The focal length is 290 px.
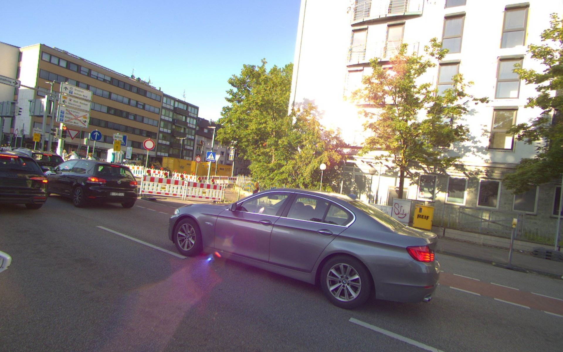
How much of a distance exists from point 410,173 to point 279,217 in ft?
52.9

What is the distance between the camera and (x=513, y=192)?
13.2 metres

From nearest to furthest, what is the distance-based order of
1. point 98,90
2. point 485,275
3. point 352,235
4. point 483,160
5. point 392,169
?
1. point 352,235
2. point 485,275
3. point 483,160
4. point 392,169
5. point 98,90

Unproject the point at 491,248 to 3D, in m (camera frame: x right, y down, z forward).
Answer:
(8.16, 2.43, 11.34)

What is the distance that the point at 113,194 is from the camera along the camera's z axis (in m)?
9.09

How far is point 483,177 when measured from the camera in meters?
16.5

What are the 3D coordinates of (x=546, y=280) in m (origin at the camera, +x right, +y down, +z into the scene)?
(7.10, 2.50, 7.81)

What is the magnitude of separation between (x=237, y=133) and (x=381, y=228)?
19688 millimetres

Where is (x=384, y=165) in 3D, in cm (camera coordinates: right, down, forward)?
(665, -113, 1888)

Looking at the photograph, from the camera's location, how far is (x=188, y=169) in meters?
45.6

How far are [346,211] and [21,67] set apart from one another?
67.9 meters

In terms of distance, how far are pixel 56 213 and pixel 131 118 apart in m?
62.9

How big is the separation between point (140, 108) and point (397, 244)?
70.5 m

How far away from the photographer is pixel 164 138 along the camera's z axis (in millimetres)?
72538

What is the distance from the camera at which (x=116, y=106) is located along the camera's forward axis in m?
59.2

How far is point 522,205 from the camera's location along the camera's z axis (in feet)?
51.5

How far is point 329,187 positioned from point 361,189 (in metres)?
3.49

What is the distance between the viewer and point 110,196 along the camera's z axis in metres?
9.06

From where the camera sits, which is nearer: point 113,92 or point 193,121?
point 113,92

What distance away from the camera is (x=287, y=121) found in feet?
59.7

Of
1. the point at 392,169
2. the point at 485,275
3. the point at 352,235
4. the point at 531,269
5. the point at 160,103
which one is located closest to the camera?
the point at 352,235

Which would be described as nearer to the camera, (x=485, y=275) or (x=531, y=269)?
(x=485, y=275)

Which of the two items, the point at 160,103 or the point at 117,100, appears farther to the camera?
the point at 160,103
